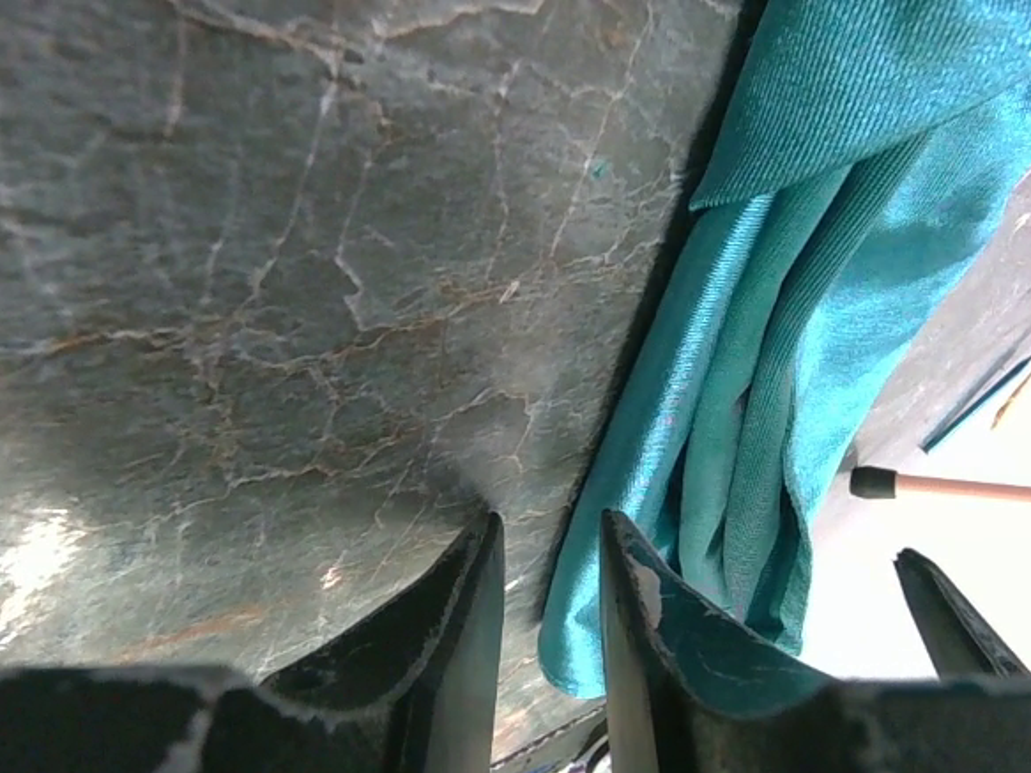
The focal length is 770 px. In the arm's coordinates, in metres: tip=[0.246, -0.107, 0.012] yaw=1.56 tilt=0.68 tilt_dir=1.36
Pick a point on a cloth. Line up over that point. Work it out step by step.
Cloth: pixel (906, 98)
Spot straight below the gripper: (523, 495)
Error right in the image ≈ 0.051 m
Error up in the image ≈ 0.077 m
Image right, in the arm's axes = (cos(yaw), sin(yaw)) = (cos(1.56), sin(1.56)) = (0.011, 1.000)
Image up, in the arm's axes = (-sin(yaw), cos(yaw)) = (-1.000, 0.011)
Move = error right * image right + error up * image up = 0.051 * (0.011, 1.000) + 0.077 * (-1.000, 0.011) = (-0.076, 0.052) m
Goal = tip + move = (0.246, -0.107) + (-0.076, 0.052) = (0.170, -0.055) m
Distance to move = sqrt((-0.076)^2 + 0.052^2) = 0.092 m
Lined up already (within 0.02 m)? 0.092 >= 0.02, so no
